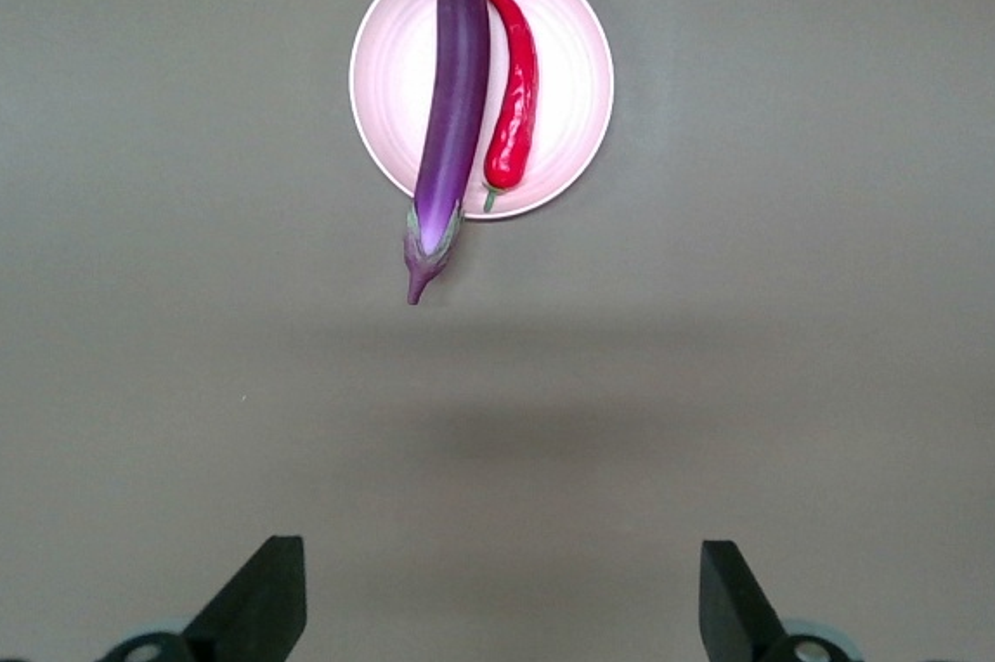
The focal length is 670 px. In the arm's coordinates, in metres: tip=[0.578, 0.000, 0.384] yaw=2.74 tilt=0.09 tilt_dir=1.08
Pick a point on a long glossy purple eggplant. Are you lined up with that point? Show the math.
Long glossy purple eggplant: at (463, 14)
Where the gripper would land: (539, 289)
Error right in the image ~ -0.050 m
Error up in the image ~ 0.204 m
Image right, in the arm's axes = (cos(yaw), sin(yaw)) = (cos(2.74), sin(2.74)) = (-0.920, 0.391)
Image up, in the arm's axes = (-sin(yaw), cos(yaw)) = (-0.391, -0.920)
Move = error right * image right + error up * image up = -0.050 * (-0.920, 0.391) + 0.204 * (-0.391, -0.920) = (-0.034, -0.207) m
Target = tip + move = (0.578, 0.000) + (-0.034, -0.207) = (0.544, -0.207) m
Length of the move = sqrt((-0.034)**2 + (-0.207)**2) = 0.210 m
Lined up (within 0.02 m)? 0.210 >= 0.02, so no
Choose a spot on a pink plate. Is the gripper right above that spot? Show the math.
Pink plate: at (394, 47)
Where the gripper would land: (539, 289)
Error right in the image ~ -0.107 m
Error up in the image ~ 0.189 m
Image right, in the arm's axes = (cos(yaw), sin(yaw)) = (cos(2.74), sin(2.74)) = (-0.920, 0.391)
Image up, in the arm's axes = (-sin(yaw), cos(yaw)) = (-0.391, -0.920)
Move = error right * image right + error up * image up = -0.107 * (-0.920, 0.391) + 0.189 * (-0.391, -0.920) = (0.025, -0.216) m
Target = tip + move = (0.578, 0.000) + (0.025, -0.216) = (0.603, -0.216) m
Length of the move = sqrt(0.025**2 + (-0.216)**2) = 0.217 m
Lined up (within 0.02 m)? 0.217 >= 0.02, so no
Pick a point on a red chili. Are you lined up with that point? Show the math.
Red chili: at (505, 160)
Where the gripper would land: (539, 289)
Error right in the image ~ -0.024 m
Error up in the image ~ 0.103 m
Image right, in the arm's axes = (cos(yaw), sin(yaw)) = (cos(2.74), sin(2.74)) = (-0.920, 0.391)
Image up, in the arm's axes = (-sin(yaw), cos(yaw)) = (-0.391, -0.920)
Move = error right * image right + error up * image up = -0.024 * (-0.920, 0.391) + 0.103 * (-0.391, -0.920) = (-0.018, -0.104) m
Target = tip + move = (0.578, 0.000) + (-0.018, -0.104) = (0.560, -0.104) m
Length of the move = sqrt((-0.018)**2 + (-0.104)**2) = 0.106 m
Lined up (within 0.02 m)? 0.106 >= 0.02, so no
